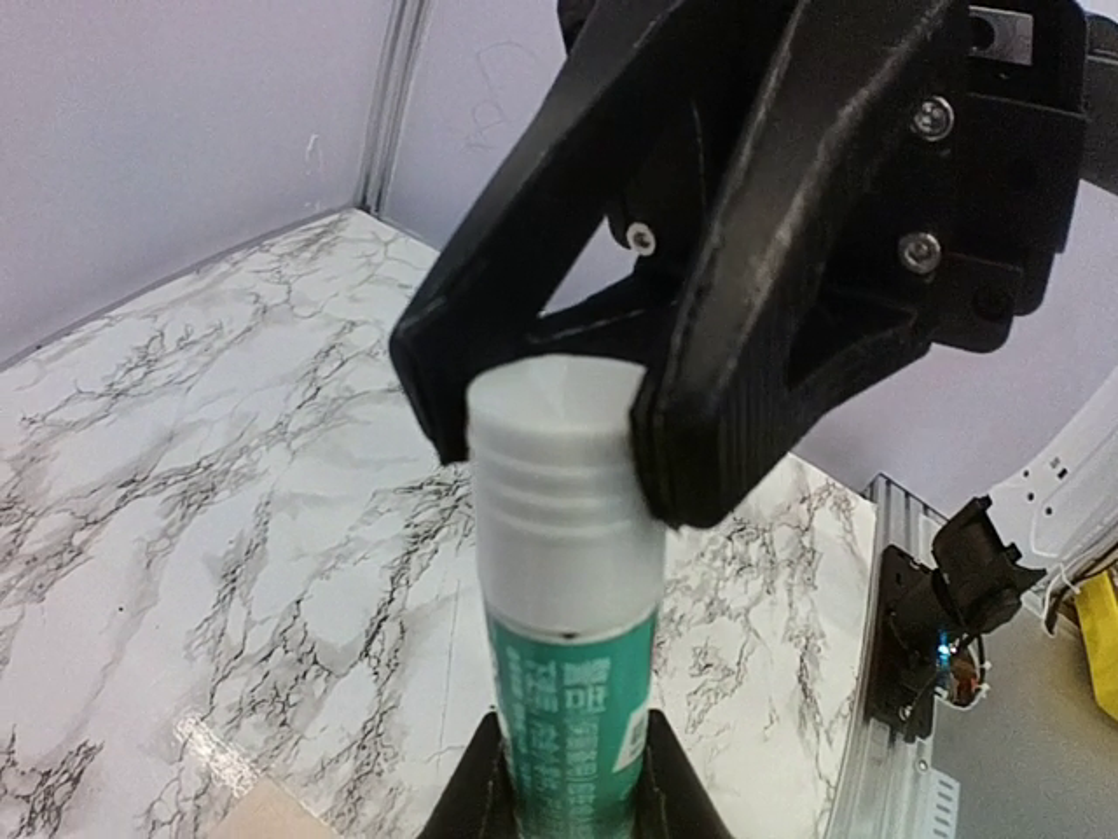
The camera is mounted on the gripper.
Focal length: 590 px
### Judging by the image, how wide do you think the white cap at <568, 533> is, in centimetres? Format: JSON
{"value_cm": 1.4}

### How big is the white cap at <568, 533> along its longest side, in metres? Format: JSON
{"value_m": 0.026}

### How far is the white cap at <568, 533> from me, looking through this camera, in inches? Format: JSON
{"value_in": 1.9}

